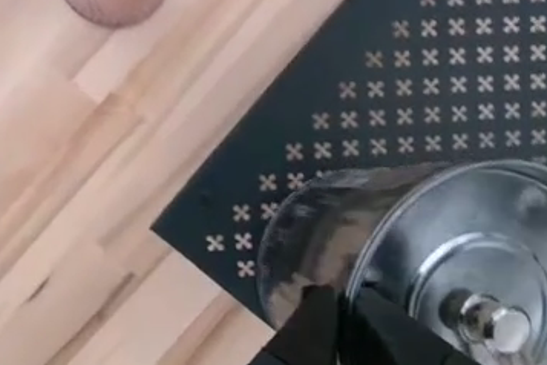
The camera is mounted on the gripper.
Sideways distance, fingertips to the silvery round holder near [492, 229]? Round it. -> right: 4 centimeters
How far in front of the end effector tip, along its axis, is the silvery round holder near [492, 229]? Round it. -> 2 centimeters
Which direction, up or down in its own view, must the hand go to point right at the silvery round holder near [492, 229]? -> up
